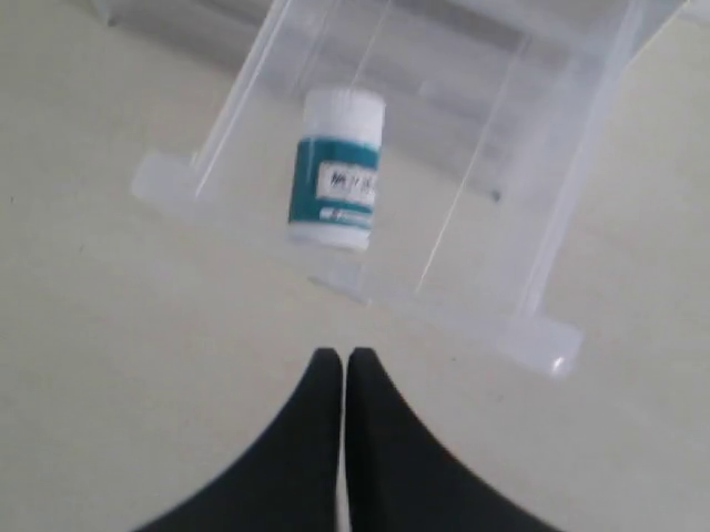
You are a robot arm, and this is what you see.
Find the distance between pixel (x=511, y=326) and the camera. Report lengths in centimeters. 38.3
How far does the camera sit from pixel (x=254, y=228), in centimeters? 39.6
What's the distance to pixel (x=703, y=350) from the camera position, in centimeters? 38.4
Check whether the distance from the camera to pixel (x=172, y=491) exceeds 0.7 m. No.
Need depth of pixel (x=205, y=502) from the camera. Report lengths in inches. 2.5
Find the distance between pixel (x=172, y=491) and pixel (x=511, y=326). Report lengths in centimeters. 24.4
